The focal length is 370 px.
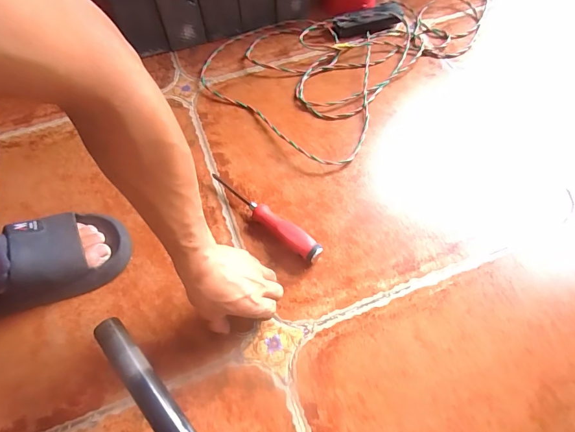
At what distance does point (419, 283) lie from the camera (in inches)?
19.75

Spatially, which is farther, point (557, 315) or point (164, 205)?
point (557, 315)

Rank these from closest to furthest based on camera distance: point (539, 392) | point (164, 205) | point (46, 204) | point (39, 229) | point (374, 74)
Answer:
point (164, 205), point (539, 392), point (39, 229), point (46, 204), point (374, 74)

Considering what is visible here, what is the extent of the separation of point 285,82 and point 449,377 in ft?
1.788

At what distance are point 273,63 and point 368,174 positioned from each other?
0.312 meters

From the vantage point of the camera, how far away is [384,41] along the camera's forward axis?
28.74 inches

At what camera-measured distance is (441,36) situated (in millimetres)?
736

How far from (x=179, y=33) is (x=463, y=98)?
56.8 centimetres

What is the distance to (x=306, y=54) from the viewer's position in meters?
0.730

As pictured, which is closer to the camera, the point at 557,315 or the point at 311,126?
the point at 557,315

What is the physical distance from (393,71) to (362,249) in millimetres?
370

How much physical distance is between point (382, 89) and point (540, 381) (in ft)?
1.639

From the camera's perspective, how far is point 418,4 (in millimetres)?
801

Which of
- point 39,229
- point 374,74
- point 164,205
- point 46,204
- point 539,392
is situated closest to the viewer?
point 164,205

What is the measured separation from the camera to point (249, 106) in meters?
0.668

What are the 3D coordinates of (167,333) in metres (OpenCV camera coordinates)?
(-0.152, 0.149, 0.482)

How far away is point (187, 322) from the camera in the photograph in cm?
49.0

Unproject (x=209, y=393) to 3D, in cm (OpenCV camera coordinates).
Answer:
(-9.1, 20.6, 44.5)

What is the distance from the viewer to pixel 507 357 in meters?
0.452

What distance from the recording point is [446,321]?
47.8 cm

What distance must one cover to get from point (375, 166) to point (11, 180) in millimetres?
586

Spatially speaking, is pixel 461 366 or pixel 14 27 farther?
pixel 461 366

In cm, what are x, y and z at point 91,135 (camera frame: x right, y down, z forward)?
(-14.5, -6.0, 27.4)
